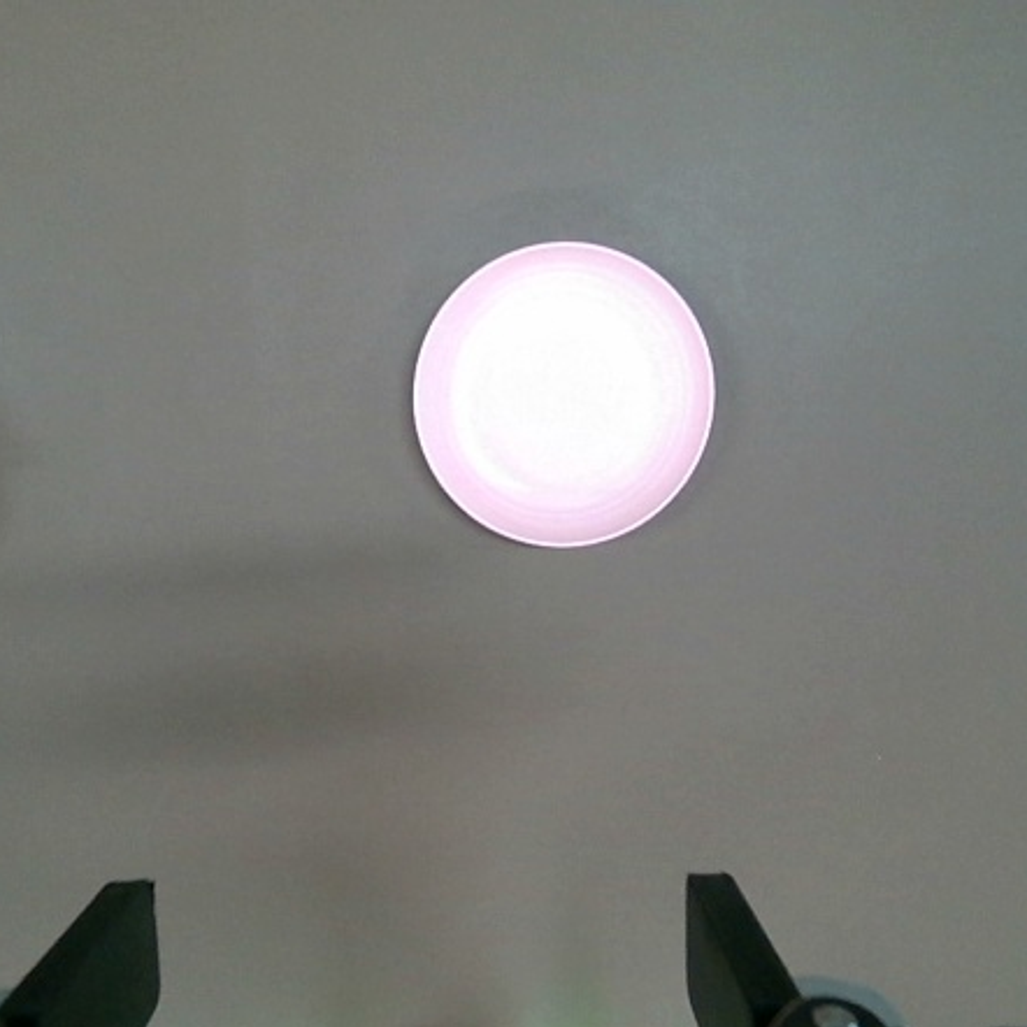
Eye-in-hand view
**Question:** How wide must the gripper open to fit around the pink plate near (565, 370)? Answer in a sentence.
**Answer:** The pink plate near (565, 370) is roughly 198 mm across.

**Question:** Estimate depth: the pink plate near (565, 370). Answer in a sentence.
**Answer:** Measured from the camera, the pink plate near (565, 370) is 602 mm away.

